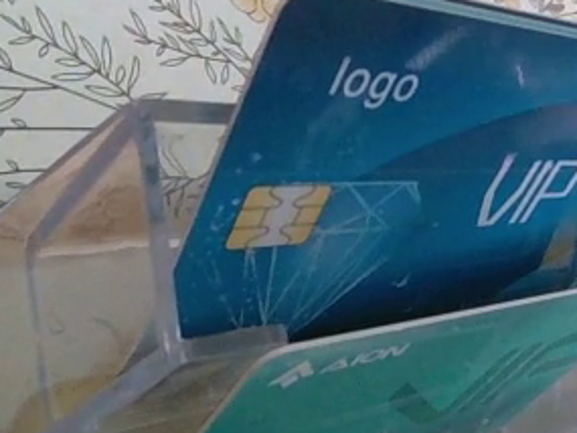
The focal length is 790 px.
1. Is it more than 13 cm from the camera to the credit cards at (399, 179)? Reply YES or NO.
NO
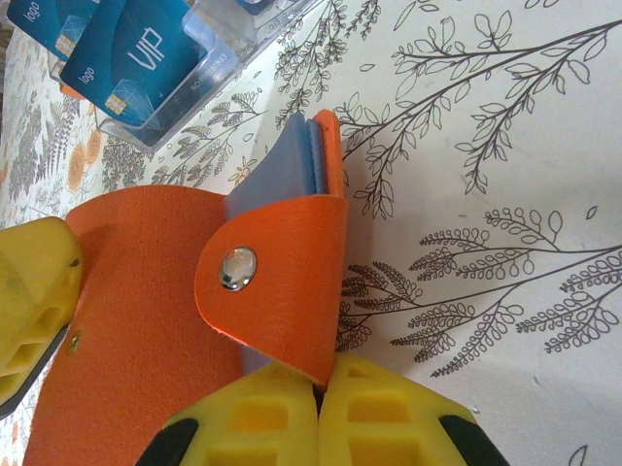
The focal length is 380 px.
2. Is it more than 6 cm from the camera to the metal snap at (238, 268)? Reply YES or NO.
YES
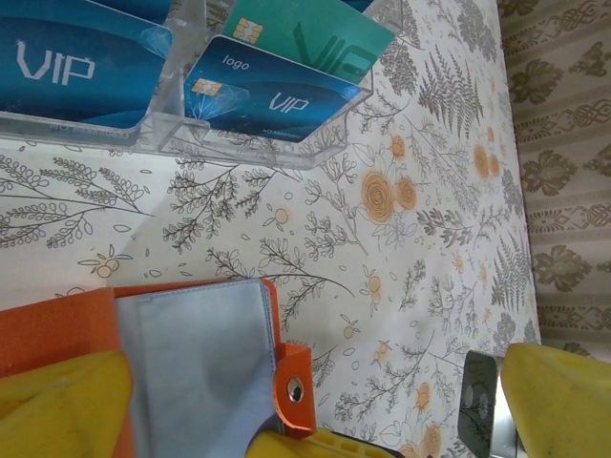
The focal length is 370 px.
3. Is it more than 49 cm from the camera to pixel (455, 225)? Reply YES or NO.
NO
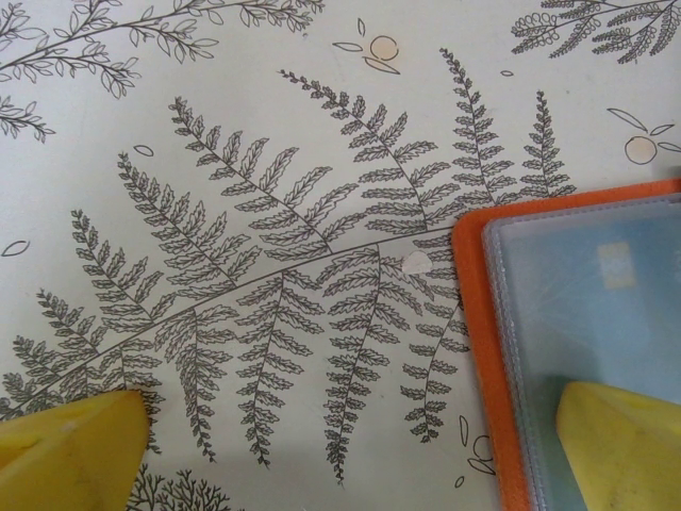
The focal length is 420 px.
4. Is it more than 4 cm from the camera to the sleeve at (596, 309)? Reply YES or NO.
YES
